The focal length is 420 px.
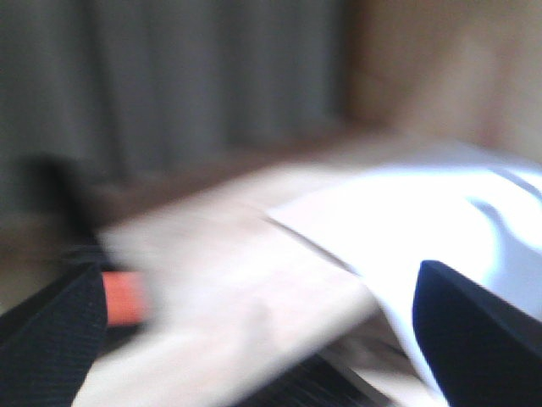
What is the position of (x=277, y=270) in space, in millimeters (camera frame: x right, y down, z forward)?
(13, 68, 328)

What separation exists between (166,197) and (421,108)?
36.6 cm

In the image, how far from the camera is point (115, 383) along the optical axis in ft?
0.785

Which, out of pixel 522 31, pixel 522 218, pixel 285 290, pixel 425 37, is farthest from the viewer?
pixel 425 37

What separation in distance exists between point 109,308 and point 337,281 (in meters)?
0.162

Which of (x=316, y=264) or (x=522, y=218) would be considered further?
(x=522, y=218)

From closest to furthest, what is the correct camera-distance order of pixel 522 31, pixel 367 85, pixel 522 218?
pixel 522 218
pixel 522 31
pixel 367 85

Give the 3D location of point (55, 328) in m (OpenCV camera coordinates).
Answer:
(-0.042, 0.029, 0.085)

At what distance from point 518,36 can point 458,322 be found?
47.5cm

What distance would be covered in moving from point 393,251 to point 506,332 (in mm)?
276

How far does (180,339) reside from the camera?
267 millimetres

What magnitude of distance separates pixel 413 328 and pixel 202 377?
170 millimetres

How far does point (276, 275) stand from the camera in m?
0.323

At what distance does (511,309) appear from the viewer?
82mm

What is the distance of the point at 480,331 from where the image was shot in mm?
82

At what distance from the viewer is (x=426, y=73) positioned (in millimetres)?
558

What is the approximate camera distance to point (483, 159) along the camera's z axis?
0.474 meters

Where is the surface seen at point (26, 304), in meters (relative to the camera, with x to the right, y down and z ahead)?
(-0.047, 0.024, 0.084)

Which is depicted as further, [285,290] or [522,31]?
[522,31]

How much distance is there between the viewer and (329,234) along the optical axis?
14.34 inches

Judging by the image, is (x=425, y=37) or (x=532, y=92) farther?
(x=425, y=37)

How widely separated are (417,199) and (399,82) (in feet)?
0.842

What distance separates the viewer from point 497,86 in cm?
48.6
